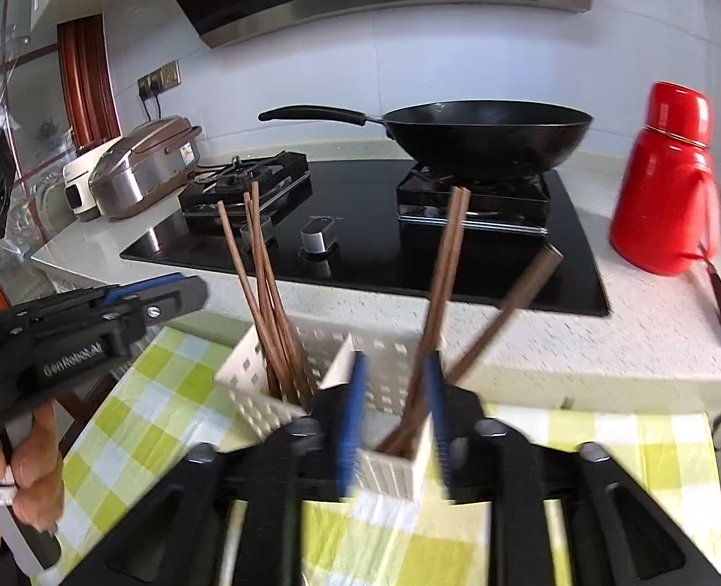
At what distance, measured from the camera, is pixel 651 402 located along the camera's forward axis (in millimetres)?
252

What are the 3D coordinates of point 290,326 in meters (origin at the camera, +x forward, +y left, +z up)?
(0.276, 0.058, -0.027)

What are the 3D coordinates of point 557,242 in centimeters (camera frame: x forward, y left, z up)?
(37.9, -25.1, 6.3)

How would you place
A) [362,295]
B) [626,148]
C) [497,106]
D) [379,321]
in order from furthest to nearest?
[626,148]
[497,106]
[362,295]
[379,321]

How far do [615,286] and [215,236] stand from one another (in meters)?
0.59

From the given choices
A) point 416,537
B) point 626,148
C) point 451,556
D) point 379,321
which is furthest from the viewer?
point 626,148

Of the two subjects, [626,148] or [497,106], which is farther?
[626,148]

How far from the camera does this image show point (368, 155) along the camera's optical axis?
2.556 feet

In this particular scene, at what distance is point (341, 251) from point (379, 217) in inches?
3.93

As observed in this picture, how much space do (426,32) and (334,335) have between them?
694 mm

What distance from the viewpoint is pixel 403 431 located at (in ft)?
0.76

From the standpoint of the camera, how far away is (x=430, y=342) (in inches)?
8.85

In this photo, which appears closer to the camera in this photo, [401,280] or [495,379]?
[495,379]

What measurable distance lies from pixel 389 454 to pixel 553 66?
30.15 inches

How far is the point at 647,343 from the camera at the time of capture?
0.24 m

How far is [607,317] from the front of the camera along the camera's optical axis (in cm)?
27.4

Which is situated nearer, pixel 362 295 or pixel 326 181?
pixel 362 295

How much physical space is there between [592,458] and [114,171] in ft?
3.21

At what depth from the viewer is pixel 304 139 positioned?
85.0 centimetres

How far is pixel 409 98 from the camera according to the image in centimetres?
69.0

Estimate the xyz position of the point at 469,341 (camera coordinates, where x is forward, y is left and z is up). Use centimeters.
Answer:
(28.7, -9.6, -4.4)

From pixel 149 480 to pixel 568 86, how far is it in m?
0.99

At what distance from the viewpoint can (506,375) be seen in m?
0.27
